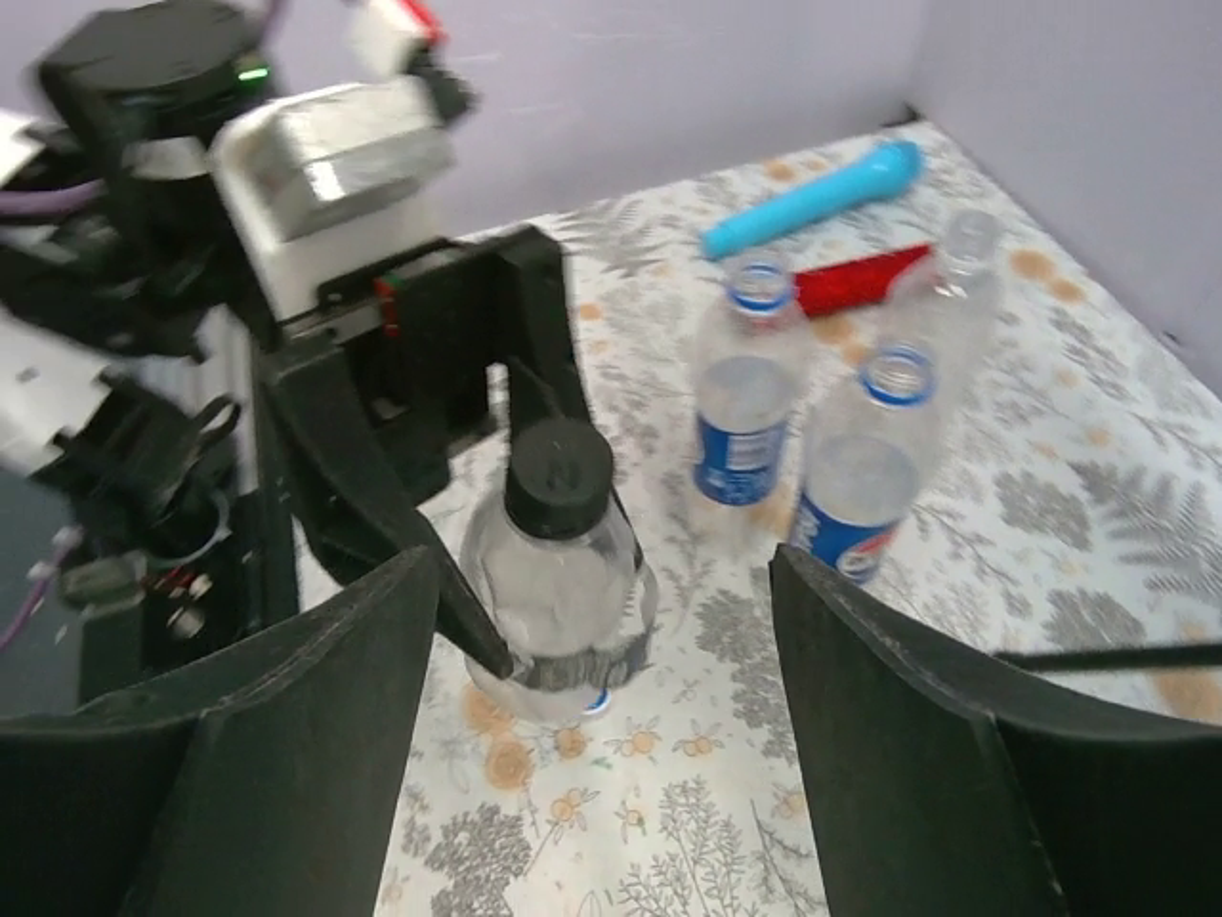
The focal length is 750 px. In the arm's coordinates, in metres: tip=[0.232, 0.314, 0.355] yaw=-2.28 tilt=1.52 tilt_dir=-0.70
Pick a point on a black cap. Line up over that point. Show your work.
Black cap: at (562, 463)
Spot straight below the gripper: (640, 862)
Error right in the picture ≈ -0.013 m
Error up in the picture ≈ 0.046 m
Picture right, in the arm's axes = (cos(yaw), sin(yaw)) = (cos(-2.28), sin(-2.28)) = (-0.651, -0.759)
Picture up, in the arm's axes = (-sin(yaw), cos(yaw)) = (0.759, -0.651)
Move = error right * picture right + error up * picture up = -0.013 * (-0.651, -0.759) + 0.046 * (0.759, -0.651) = (0.043, -0.020) m
Goal = tip + move = (0.232, 0.314) + (0.043, -0.020) = (0.275, 0.294) m
Length of the move = sqrt(0.043^2 + (-0.020)^2) = 0.047 m
Already lined up (within 0.02 m)? 0.047 >= 0.02, so no
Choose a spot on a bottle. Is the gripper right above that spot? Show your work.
Bottle: at (558, 572)
Spot straight below the gripper: (640, 862)
Error right in the picture ≈ -0.018 m
Error up in the picture ≈ 0.030 m
Picture right, in the arm's axes = (cos(yaw), sin(yaw)) = (cos(-2.28), sin(-2.28)) = (-0.651, -0.759)
Picture up, in the arm's axes = (-sin(yaw), cos(yaw)) = (0.759, -0.651)
Move = error right * picture right + error up * picture up = -0.018 * (-0.651, -0.759) + 0.030 * (0.759, -0.651) = (0.034, -0.006) m
Goal = tip + move = (0.232, 0.314) + (0.034, -0.006) = (0.266, 0.308) m
Length of the move = sqrt(0.034^2 + (-0.006)^2) = 0.035 m
Lined up (within 0.02 m)? 0.035 >= 0.02, so no
